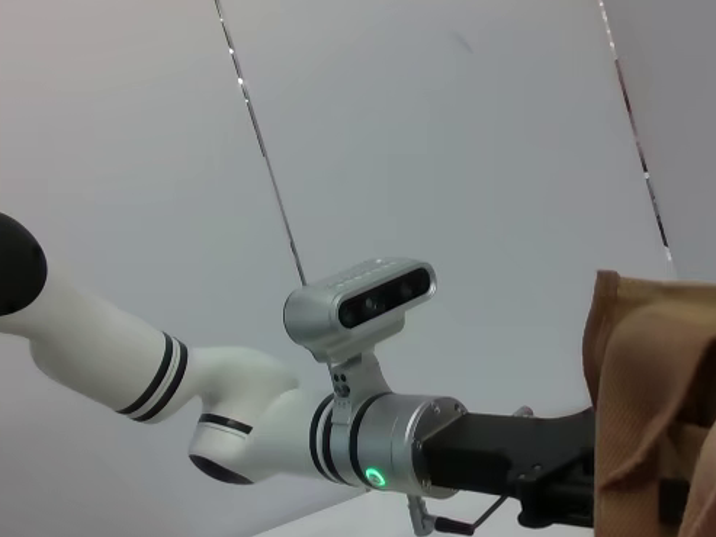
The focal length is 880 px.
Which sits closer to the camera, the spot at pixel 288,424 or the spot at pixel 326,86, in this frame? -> spot at pixel 288,424
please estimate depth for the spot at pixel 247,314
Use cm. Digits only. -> 90.6
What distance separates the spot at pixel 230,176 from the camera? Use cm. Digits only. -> 90.0
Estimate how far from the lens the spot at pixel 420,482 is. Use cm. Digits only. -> 53.9
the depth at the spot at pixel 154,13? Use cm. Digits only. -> 88.4
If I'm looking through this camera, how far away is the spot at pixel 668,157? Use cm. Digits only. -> 95.8
